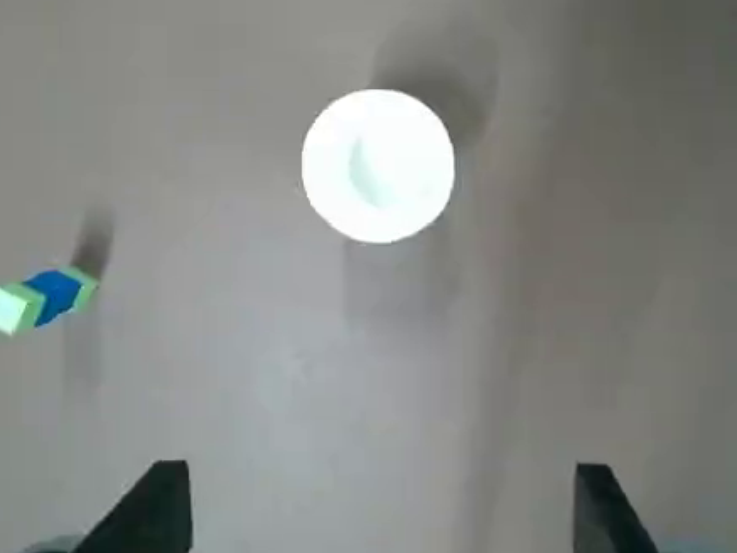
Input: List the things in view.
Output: A white round object, a small green-and-blue object, a greyish surface and two dark gripper fingers are in view.
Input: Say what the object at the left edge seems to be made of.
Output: Possibly foam or plastic; it's hard to be sure.
Input: Should you shift left or right to be lined up with the small green-and-blue block at (37, 302)?
Output: left
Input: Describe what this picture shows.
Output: A view past two dark gripper fingers shows a bright white round object and a small green-and-blue object at the left edge, both on a plain greyish surface.
